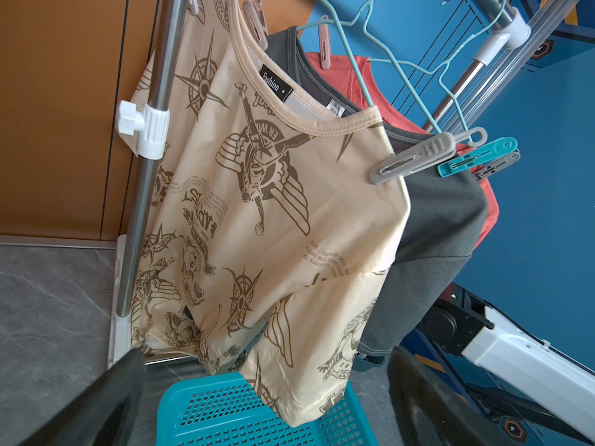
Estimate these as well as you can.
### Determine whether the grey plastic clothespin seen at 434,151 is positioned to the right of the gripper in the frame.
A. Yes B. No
A. Yes

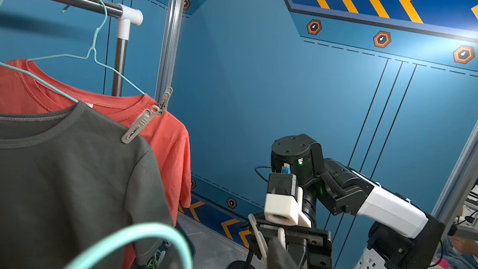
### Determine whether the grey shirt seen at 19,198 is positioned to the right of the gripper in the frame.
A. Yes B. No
B. No

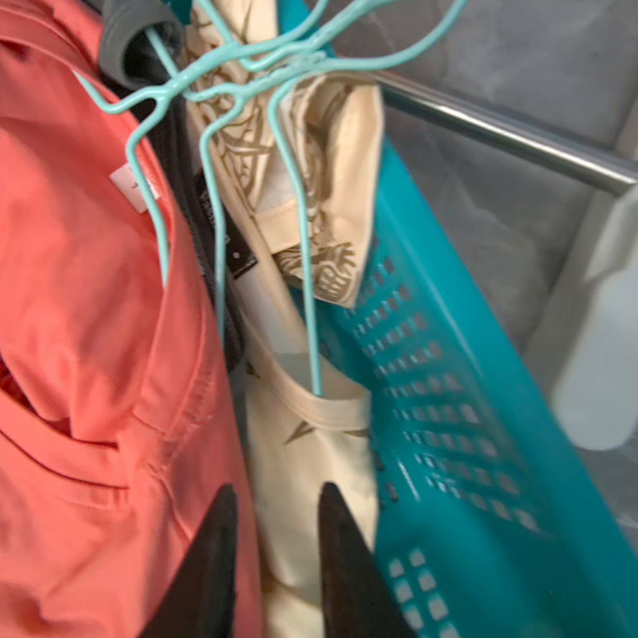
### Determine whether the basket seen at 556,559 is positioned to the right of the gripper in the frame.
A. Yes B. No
A. Yes

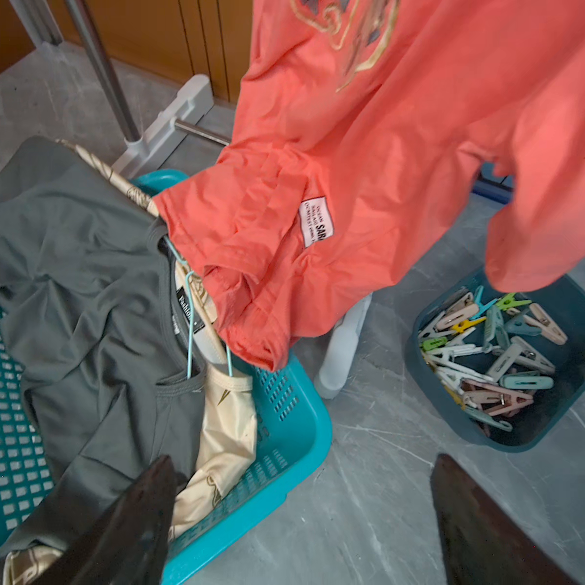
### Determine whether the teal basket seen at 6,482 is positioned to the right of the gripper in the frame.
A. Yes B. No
B. No

